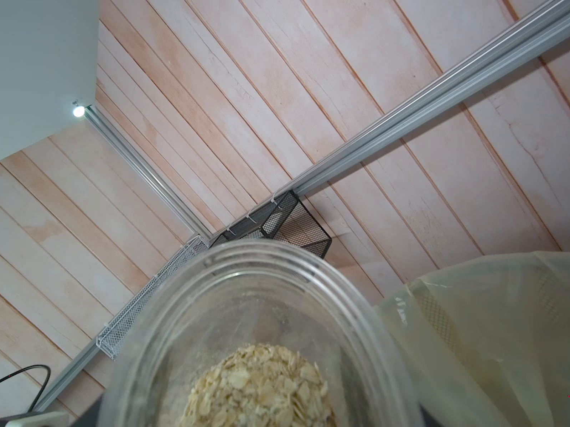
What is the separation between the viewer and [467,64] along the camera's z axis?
28.2 centimetres

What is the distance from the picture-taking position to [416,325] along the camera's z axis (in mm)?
232

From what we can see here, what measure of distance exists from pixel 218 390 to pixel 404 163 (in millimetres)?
409

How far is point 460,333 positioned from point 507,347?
3.1cm

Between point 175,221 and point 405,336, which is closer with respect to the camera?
point 405,336

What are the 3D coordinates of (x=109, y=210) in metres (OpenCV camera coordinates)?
(-0.526, -0.009, 0.654)

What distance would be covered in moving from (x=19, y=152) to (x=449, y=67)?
3.129ft

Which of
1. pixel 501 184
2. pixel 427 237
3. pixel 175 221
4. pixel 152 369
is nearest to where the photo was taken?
pixel 152 369

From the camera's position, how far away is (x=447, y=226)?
440 millimetres

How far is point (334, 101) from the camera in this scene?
392 mm

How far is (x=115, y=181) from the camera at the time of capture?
0.686 meters

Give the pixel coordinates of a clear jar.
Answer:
(262,314)

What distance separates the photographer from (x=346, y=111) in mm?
393

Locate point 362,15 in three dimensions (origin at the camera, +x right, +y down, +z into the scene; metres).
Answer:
(0.098, -0.242, 0.323)

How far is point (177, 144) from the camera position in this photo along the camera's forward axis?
620mm

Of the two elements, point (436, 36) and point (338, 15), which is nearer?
point (436, 36)

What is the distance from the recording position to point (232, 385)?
0.240ft

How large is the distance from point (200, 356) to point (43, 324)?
0.727m
